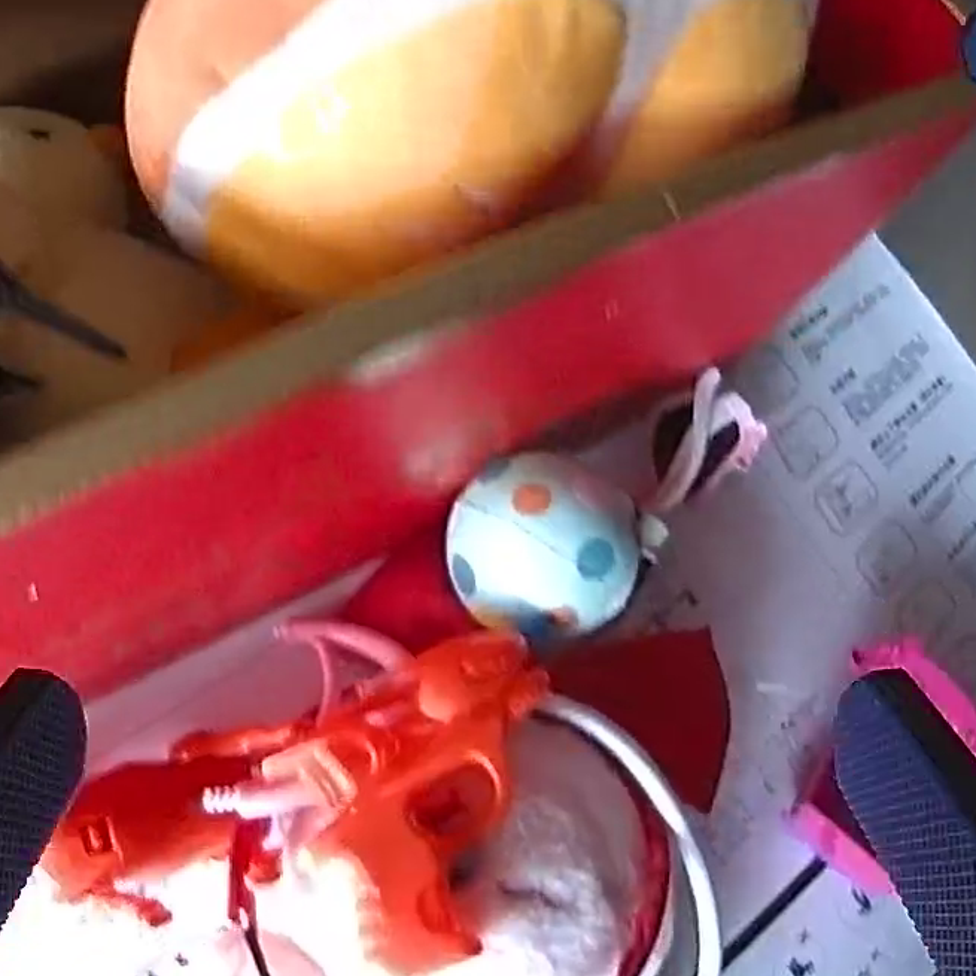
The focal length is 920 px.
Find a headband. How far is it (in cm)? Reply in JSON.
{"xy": [705, 914], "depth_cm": 28.9}
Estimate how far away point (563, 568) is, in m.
0.32
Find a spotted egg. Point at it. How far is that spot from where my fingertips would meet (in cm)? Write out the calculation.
Where the fingertips would meet: pixel (460, 645), depth: about 13.1 cm
Spotted egg: pixel (547, 549), depth: about 32.0 cm
Ahead = object depth - fingertip depth = 32.0 - 13.1 = 18.9 cm
Right of the fingertips: about 3.0 cm
Down from the fingertips: about 1.5 cm
Straight-line distance = sqrt(ahead^2 + right^2 + down^2) = sqrt(18.9^2 + 3.0^2 + 1.5^2) = 19.2 cm
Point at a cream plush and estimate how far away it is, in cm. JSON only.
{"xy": [23, 227], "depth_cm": 28.3}
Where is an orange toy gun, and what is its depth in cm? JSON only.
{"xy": [321, 796], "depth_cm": 28.6}
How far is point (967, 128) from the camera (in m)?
0.26
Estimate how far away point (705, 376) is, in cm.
41.4
